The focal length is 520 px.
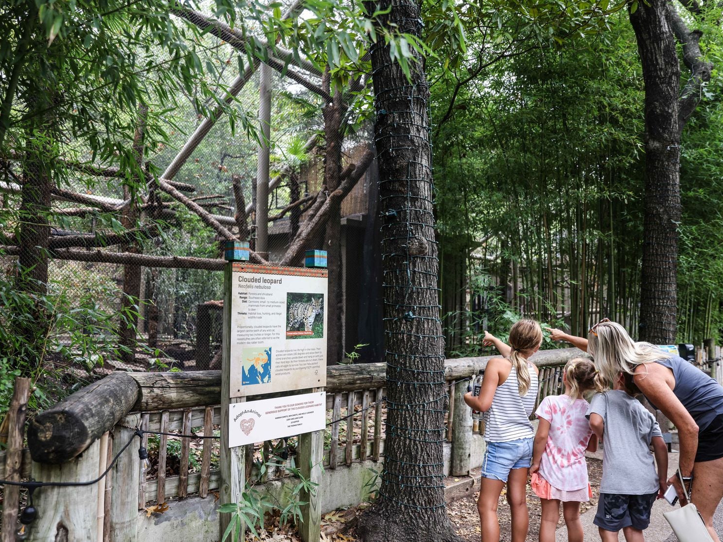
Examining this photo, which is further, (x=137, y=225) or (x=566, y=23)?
(x=566, y=23)

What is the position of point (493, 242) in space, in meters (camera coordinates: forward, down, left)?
(5.71, -0.31, -1.45)

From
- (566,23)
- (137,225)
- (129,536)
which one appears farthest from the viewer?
(566,23)

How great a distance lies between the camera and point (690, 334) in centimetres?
652

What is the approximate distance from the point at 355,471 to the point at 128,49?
100 inches

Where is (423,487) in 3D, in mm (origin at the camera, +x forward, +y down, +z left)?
(2661, 1116, -321)

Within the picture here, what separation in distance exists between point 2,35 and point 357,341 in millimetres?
3625

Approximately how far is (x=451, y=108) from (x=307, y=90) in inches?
50.3

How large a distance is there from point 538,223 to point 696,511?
330 centimetres

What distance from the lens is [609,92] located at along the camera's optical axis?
466 cm

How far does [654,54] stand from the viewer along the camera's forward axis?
4.32 meters

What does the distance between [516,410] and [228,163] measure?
9.80 ft

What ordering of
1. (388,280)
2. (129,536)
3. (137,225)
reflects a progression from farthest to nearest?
1. (137,225)
2. (388,280)
3. (129,536)

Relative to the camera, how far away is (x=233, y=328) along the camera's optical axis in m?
2.32

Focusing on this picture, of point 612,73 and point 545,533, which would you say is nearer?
point 545,533

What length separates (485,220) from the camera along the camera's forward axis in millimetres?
5116

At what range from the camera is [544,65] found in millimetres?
4655

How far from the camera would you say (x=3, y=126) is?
171cm

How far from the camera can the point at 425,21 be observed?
3785 millimetres

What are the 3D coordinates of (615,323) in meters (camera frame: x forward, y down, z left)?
(2.36, 0.24, -1.16)

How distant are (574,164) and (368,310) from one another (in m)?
2.42

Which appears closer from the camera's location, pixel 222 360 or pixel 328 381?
pixel 222 360

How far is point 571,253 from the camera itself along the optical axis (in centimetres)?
518
